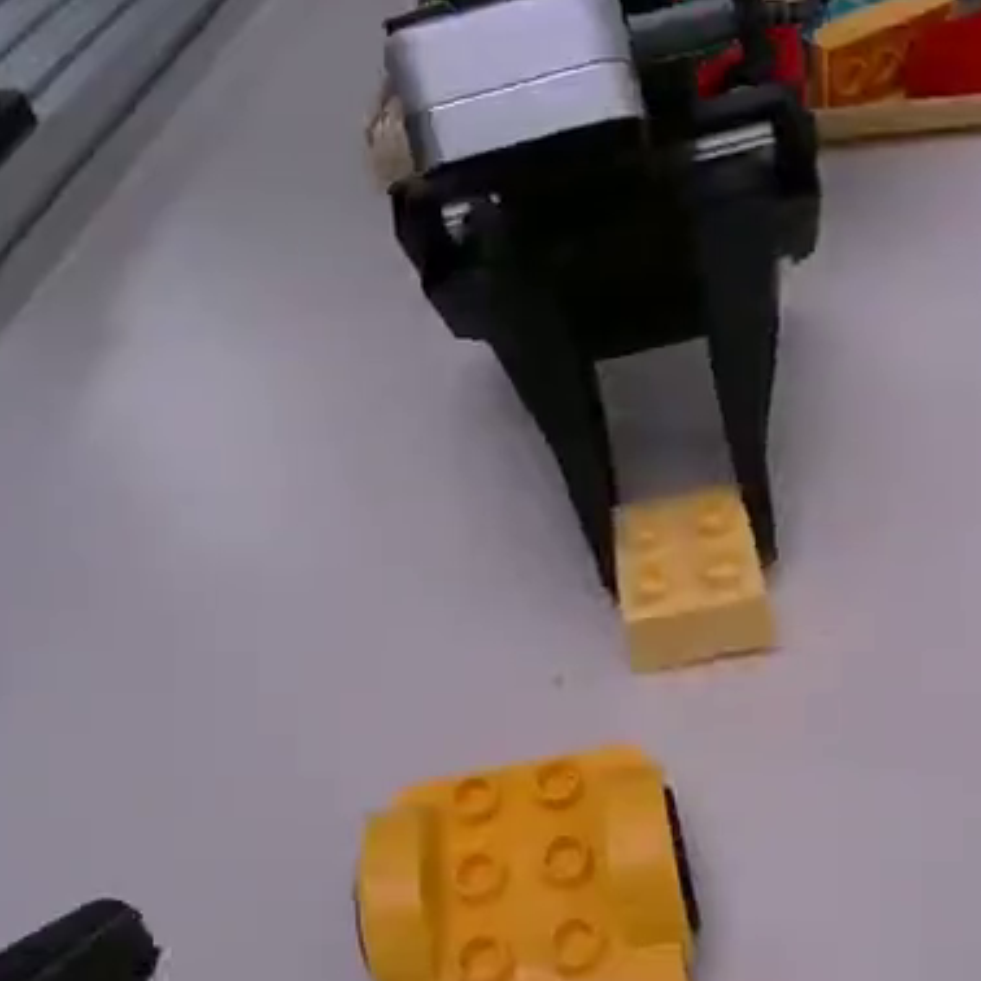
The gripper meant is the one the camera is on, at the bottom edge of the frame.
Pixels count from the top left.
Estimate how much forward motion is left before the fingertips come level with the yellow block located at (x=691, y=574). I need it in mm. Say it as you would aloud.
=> one hundred thirty-seven millimetres
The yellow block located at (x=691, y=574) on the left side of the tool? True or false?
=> false
